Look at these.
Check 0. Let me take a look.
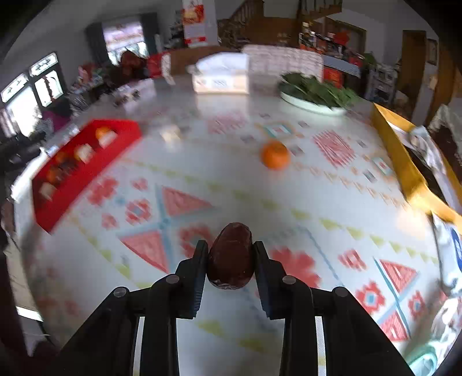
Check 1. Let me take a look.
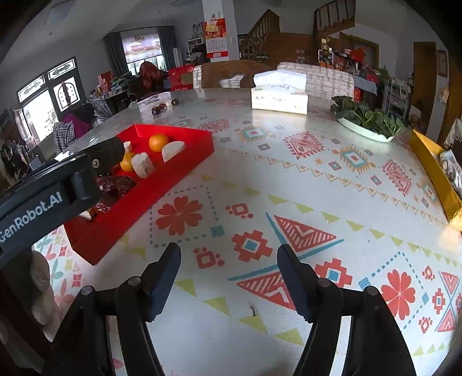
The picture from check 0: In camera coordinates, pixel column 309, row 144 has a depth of 23.3 cm.
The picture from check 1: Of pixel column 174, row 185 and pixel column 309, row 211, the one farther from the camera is pixel column 174, row 185.
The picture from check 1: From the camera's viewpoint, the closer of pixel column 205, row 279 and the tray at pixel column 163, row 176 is pixel column 205, row 279.
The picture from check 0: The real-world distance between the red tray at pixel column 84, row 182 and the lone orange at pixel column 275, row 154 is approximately 27.3 cm.
